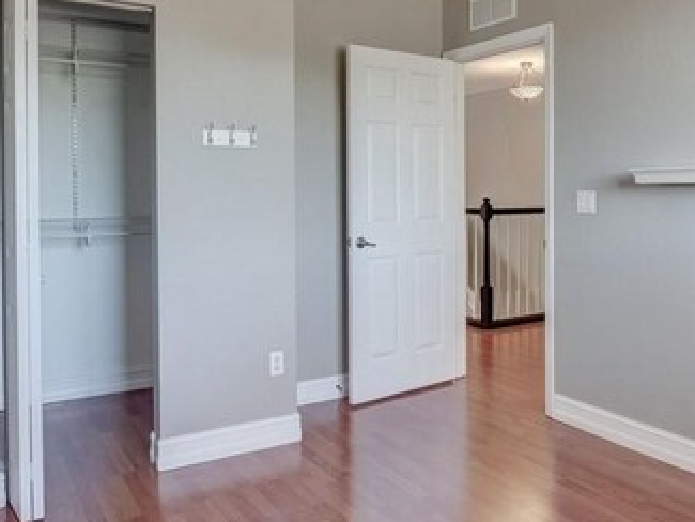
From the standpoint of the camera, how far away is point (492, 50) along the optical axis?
13.0ft

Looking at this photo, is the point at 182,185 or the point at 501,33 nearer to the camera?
the point at 182,185

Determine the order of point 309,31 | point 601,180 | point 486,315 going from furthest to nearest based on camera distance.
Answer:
point 486,315
point 309,31
point 601,180

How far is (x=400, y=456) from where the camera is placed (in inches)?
128

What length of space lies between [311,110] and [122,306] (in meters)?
1.73

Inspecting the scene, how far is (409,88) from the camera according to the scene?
13.3 ft

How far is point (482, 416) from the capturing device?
12.4 ft

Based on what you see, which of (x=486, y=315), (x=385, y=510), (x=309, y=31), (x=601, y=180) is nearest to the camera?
(x=385, y=510)

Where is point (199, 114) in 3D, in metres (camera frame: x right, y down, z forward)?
(-0.68, -0.69, 3.14)

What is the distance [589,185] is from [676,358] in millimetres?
946

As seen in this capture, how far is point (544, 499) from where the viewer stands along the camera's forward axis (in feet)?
9.11

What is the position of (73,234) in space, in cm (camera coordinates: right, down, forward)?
(-164, -18, 418)

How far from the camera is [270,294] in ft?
11.2

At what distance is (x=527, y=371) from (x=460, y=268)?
0.89 meters

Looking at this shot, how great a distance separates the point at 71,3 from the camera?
294 cm

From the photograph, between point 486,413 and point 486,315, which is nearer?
point 486,413

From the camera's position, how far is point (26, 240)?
2.61m

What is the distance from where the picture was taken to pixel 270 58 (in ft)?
10.8

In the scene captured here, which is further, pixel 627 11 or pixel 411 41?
pixel 411 41

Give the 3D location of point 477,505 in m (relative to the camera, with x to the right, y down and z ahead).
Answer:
(0.53, 0.96, 2.74)

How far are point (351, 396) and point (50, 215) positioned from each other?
209 centimetres

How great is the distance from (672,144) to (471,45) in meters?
1.61

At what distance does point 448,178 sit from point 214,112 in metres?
1.69
